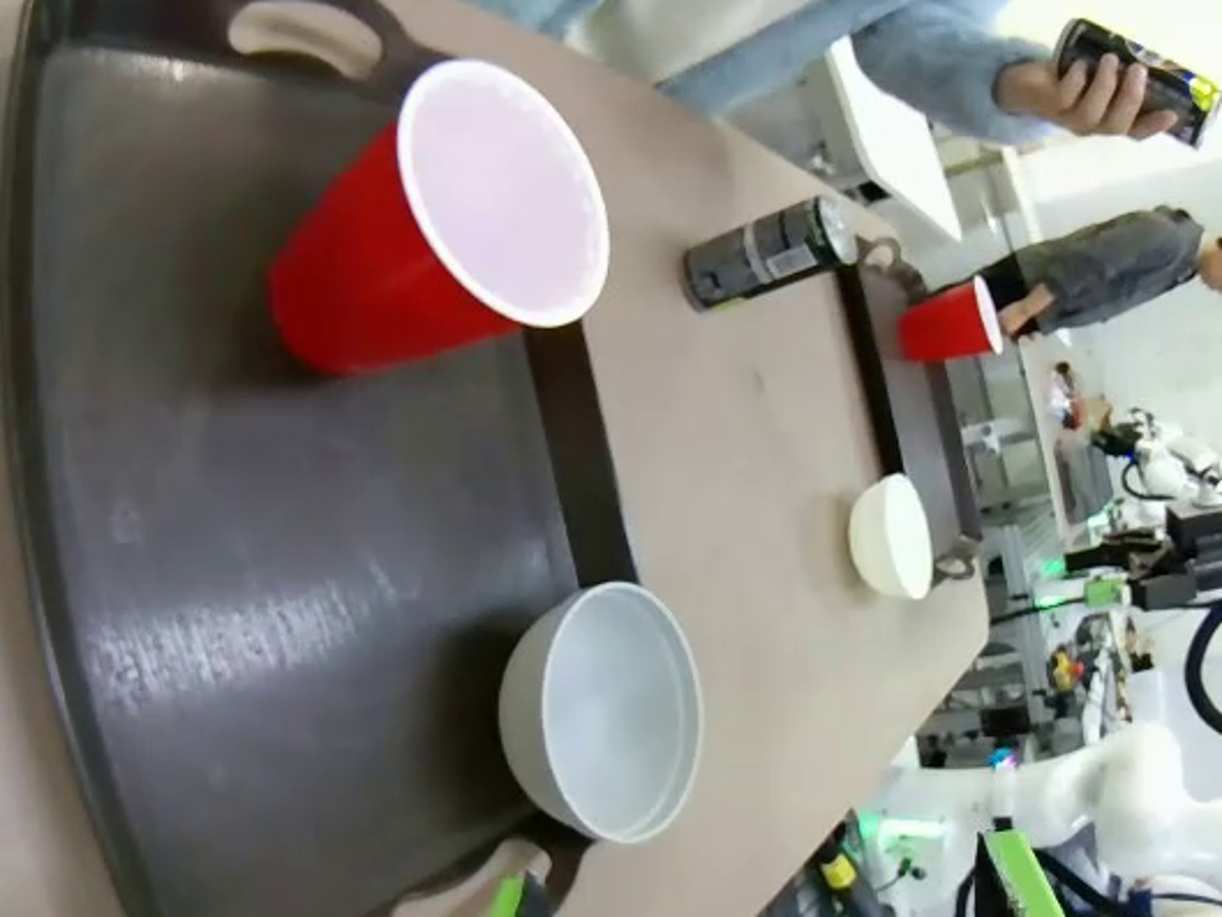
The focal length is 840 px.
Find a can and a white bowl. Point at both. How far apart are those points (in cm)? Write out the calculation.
Can: at (805, 241), depth ≈ 51.5 cm
White bowl: at (599, 694), depth ≈ 40.1 cm
Difference in the image plane ≈ 29.5 cm
Depth difference = 51.5 − 40.1 = 11.4 cm
Distance = √(difference in the image plane² + depth difference²) = √(29.5² + 11.4²) = 31.6 cm
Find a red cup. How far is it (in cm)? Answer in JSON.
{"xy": [952, 324], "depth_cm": 93.5}
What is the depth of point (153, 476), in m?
0.24
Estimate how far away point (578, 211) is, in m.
0.29
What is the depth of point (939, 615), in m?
1.03
